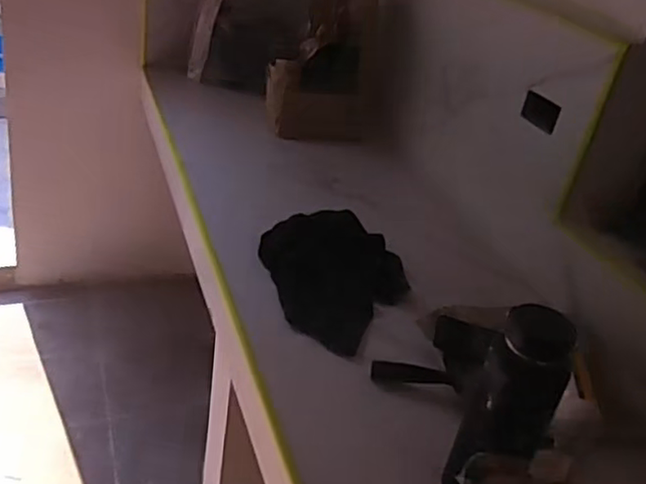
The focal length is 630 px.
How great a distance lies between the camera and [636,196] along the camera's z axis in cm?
126.9

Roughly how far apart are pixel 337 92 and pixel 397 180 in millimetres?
318

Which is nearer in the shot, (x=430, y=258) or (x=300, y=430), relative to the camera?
(x=300, y=430)

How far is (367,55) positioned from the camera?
71.89 inches

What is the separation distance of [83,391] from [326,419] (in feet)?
4.770

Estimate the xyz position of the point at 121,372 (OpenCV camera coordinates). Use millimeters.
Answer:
(-682, 439, 2182)

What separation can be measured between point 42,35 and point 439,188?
1570 millimetres

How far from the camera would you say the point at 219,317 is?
119.4cm

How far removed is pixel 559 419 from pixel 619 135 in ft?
2.090

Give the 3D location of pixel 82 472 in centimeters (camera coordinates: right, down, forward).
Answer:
(-68.6, 65.7, 186.6)

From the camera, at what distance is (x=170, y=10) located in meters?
2.129

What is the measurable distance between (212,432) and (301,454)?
0.688m

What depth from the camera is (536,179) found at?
4.319 ft

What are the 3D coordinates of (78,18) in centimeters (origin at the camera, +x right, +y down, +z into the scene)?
(-87.9, -80.6, 223.5)

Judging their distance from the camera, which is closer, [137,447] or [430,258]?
[430,258]

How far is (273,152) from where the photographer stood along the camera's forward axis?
67.88 inches

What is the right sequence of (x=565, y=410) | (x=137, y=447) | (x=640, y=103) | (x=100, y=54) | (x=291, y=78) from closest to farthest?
(x=565, y=410)
(x=640, y=103)
(x=291, y=78)
(x=137, y=447)
(x=100, y=54)

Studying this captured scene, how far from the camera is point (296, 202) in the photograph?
154.5cm

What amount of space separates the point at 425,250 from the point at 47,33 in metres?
1.589

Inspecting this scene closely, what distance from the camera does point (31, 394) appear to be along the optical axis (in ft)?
6.993

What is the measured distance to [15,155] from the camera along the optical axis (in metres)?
2.328

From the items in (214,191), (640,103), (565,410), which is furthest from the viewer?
(214,191)

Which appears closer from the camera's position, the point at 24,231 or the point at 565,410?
the point at 565,410
